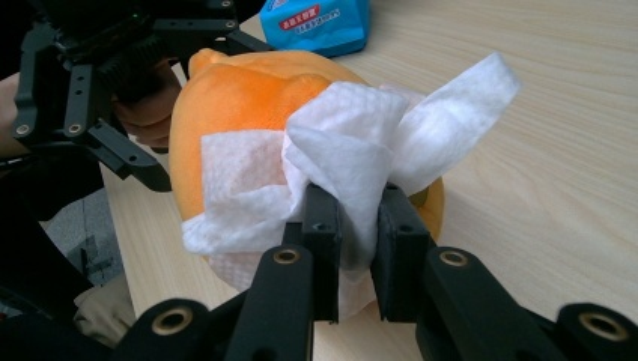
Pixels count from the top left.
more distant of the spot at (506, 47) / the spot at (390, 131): spot at (506, 47)
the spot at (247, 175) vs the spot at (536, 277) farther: spot at (536, 277)
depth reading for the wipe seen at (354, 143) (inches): 3
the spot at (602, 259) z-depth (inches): 6
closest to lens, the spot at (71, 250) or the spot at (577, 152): spot at (577, 152)
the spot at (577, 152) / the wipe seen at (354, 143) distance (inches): 8
